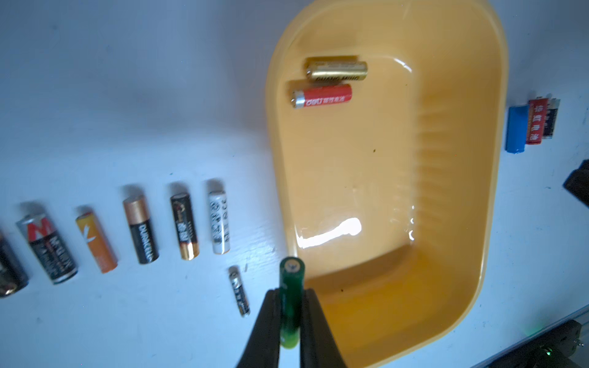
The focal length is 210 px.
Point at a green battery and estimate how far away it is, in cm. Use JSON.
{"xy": [291, 265], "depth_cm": 8.2}
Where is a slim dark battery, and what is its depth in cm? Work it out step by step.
Location: (136, 205)
Edges: (133, 196), (150, 262)
Apparent size = √((150 − 133)² + (262 − 196)²) = 68 px
Actual size ≈ 4.9 cm
Depth = focal length × actual size / apparent size = 210 × 4.9 / 68 = 15.1 cm
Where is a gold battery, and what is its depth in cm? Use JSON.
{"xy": [322, 70], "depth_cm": 15.7}
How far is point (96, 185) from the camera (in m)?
0.149
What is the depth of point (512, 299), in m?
0.315
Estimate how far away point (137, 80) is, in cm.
14.1
